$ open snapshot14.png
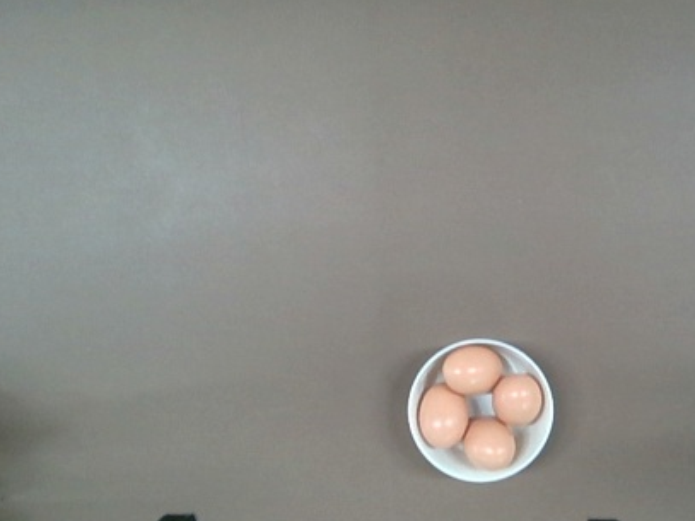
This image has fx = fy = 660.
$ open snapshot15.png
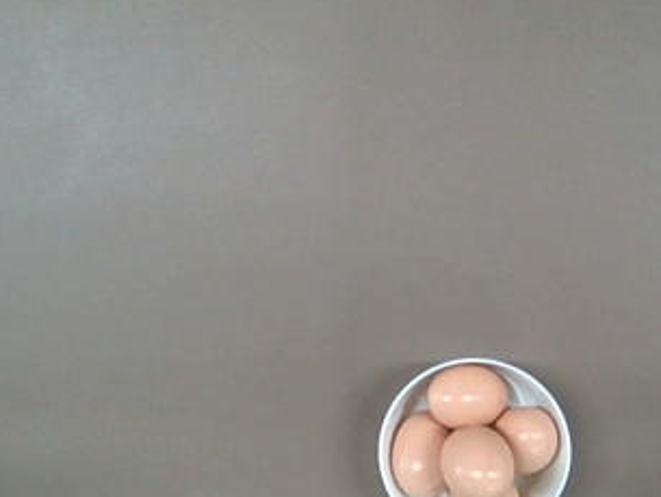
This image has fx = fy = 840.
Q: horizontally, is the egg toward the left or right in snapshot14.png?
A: Right
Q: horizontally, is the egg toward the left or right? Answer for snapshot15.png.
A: Right
